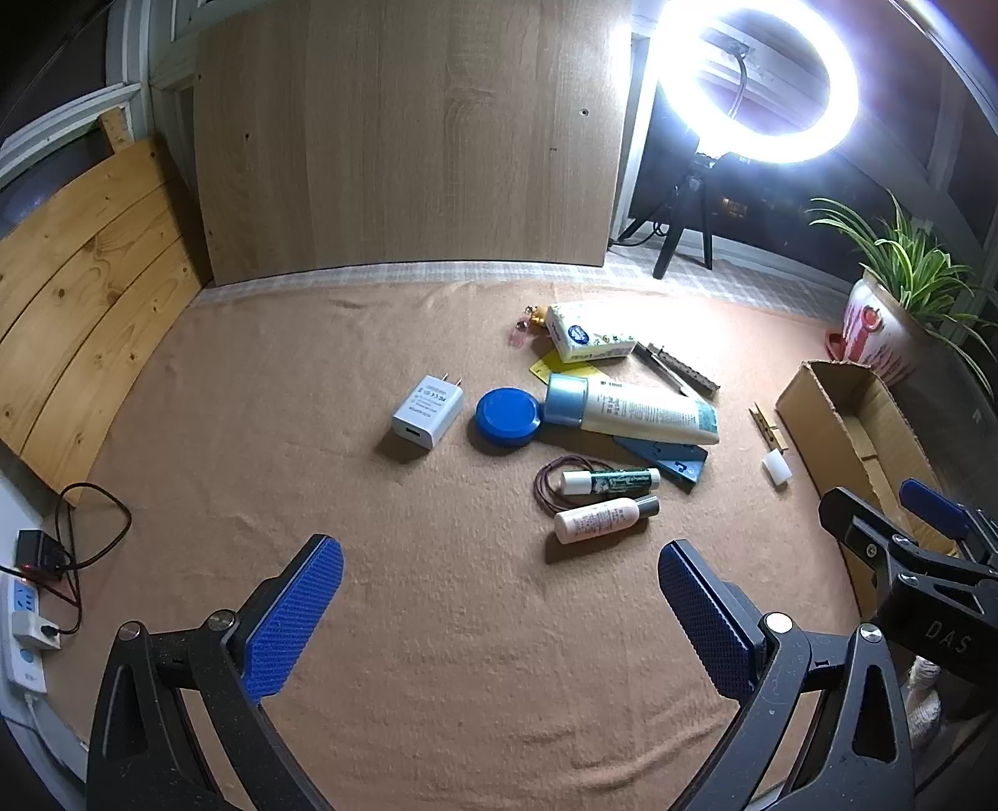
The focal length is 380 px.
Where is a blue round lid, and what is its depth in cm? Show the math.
Location: (507, 416)
Edge pixels: (473, 418), (540, 418)
Apparent span = 540 - 473 = 67 px
Actual span: about 4.9 cm
Distance from the camera = focal length * actual span / apparent span = 380 * 4.9 / 67 = 27.8 cm
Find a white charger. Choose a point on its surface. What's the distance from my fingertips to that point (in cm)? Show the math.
Where the fingertips would meet: at (500, 524), depth: about 13.1 cm
White charger: at (428, 411), depth: about 26.9 cm
Forward = object depth - fingertip depth = 26.9 - 13.1 = 13.8 cm
Right of the fingertips: about -5.1 cm
Down from the fingertips: about -4.4 cm
Total distance = sqrt(forward^2 + right^2 + down^2) = sqrt(13.8^2 + (-5.1)^2 + (-4.4)^2) = 15.4 cm
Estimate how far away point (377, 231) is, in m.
0.415
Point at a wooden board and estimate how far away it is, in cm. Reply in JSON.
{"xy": [406, 144], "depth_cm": 34.6}
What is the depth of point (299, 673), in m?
0.169
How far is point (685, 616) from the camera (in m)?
0.084
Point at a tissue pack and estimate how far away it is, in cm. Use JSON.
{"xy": [590, 332], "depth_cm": 32.6}
